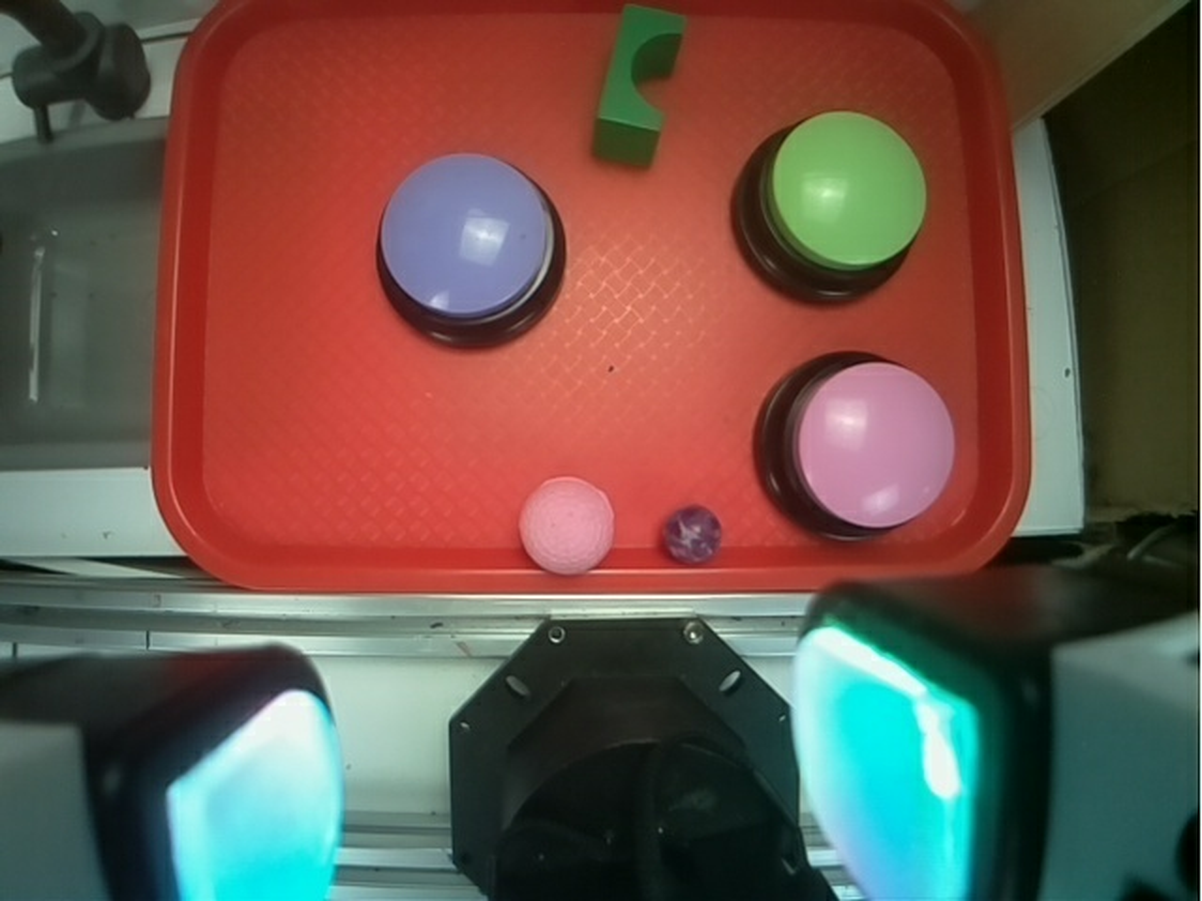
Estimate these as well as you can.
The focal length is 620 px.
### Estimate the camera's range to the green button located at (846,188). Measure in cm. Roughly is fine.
~26 centimeters

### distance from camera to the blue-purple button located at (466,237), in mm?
~256 millimeters

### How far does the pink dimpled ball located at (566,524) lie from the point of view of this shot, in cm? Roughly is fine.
~26 centimeters

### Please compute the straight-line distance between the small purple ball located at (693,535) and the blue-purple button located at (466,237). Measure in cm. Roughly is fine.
~16 centimeters

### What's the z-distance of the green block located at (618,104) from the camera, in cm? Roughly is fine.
~27 centimeters

